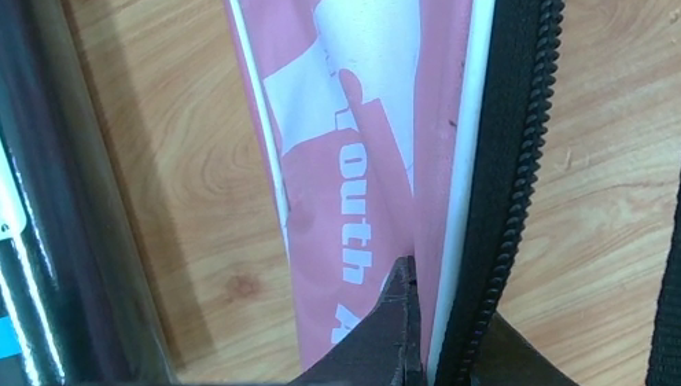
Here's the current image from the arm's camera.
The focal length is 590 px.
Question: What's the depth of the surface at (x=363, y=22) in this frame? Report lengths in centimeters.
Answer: 15.1 cm.

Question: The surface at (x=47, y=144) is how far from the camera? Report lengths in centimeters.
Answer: 22.8 cm.

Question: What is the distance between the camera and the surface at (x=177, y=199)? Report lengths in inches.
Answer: 10.7 in.

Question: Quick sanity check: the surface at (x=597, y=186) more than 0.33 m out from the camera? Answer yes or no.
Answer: No.

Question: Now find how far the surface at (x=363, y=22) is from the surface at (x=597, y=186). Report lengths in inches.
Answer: 5.3 in.

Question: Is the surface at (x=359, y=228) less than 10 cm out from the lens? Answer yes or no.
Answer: No.

